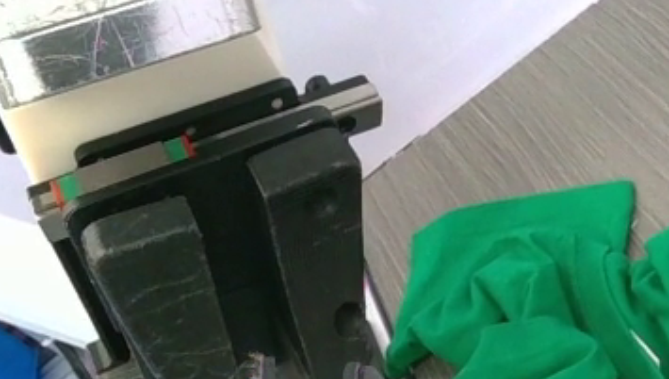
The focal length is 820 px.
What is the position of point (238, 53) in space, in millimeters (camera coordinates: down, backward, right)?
(-27, -170, -20)

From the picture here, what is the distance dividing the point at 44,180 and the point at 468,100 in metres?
0.537

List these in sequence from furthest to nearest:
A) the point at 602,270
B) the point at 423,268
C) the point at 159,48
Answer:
1. the point at 423,268
2. the point at 602,270
3. the point at 159,48

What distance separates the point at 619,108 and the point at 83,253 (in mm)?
475

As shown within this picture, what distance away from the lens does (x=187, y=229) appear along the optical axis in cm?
15.7

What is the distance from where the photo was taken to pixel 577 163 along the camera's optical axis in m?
0.556

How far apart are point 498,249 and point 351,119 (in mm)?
346

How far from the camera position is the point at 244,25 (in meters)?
0.127

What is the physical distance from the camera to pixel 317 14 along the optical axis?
669 millimetres

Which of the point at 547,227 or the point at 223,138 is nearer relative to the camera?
the point at 223,138

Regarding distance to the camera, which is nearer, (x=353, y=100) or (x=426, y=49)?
(x=353, y=100)

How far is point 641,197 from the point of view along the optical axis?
504 mm

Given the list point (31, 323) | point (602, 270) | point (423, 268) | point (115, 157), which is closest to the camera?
point (115, 157)

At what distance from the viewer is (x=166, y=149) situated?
16.9 cm

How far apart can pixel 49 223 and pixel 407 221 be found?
475mm

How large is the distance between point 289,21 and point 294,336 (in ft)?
1.669

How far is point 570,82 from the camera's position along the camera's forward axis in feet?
2.008

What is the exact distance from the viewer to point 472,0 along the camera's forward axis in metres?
0.690

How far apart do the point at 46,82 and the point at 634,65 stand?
53.1 cm

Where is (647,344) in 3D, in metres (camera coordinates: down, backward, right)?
(0.080, -0.413, 0.160)

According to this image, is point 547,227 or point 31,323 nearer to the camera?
point 31,323

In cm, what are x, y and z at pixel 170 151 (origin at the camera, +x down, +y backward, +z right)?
(-0.7, -16.8, -3.4)

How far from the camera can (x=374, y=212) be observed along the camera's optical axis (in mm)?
664
